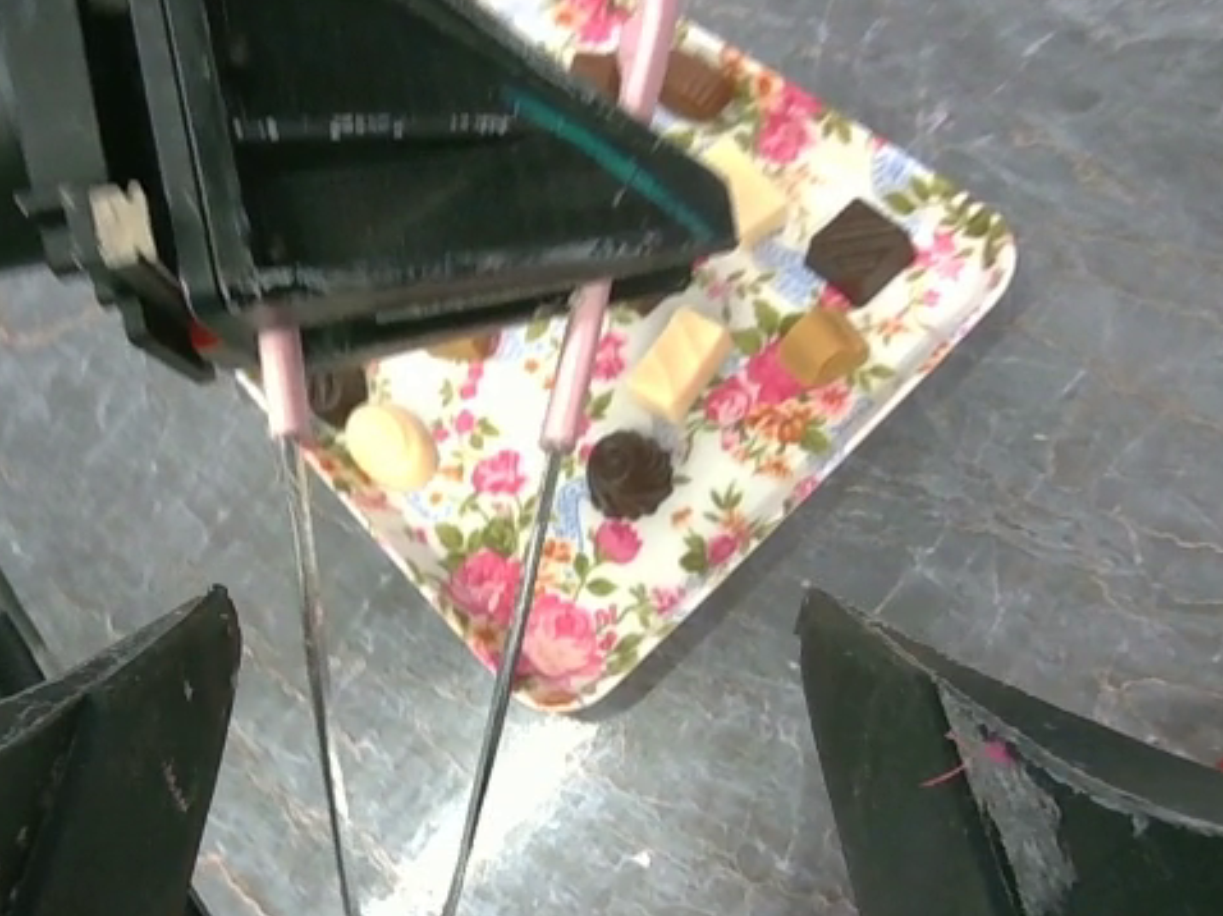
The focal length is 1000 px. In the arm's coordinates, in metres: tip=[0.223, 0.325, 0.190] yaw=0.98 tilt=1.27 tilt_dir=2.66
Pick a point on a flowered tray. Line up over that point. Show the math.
Flowered tray: at (623, 582)
Going straight down, the gripper lands at: (706, 755)
Error right in the image ≈ -0.023 m
Error up in the image ≈ 0.056 m
Image right, in the arm's axes = (cos(yaw), sin(yaw)) = (cos(0.98), sin(0.98)) = (0.557, 0.830)
Image up, in the arm's axes = (-sin(yaw), cos(yaw)) = (-0.830, 0.557)
Move = error right × image right + error up × image up = -0.023 × (0.557, 0.830) + 0.056 × (-0.830, 0.557) = (-0.059, 0.012) m
New position = tip + move = (0.223, 0.325) + (-0.059, 0.012) = (0.164, 0.337) m
Length of the move = √((-0.059)² + 0.012²) = 0.060 m
Lined up to begin with (within 0.02 m)? 0.060 ≥ 0.02, so no
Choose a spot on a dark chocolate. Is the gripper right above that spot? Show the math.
Dark chocolate: at (339, 392)
Going straight down, the gripper lands at: (706, 755)
Error right in the image ≈ -0.123 m
Error up in the image ≈ 0.133 m
Image right, in the arm's axes = (cos(yaw), sin(yaw)) = (cos(0.98), sin(0.98)) = (0.557, 0.830)
Image up, in the arm's axes = (-sin(yaw), cos(yaw)) = (-0.830, 0.557)
Move = error right × image right + error up × image up = -0.123 × (0.557, 0.830) + 0.133 × (-0.830, 0.557) = (-0.179, -0.028) m
New position = tip + move = (0.223, 0.325) + (-0.179, -0.028) = (0.044, 0.297) m
Length of the move = √((-0.179)² + (-0.028)²) = 0.181 m
Lined up (within 0.02 m)? 0.181 ≥ 0.02, so no
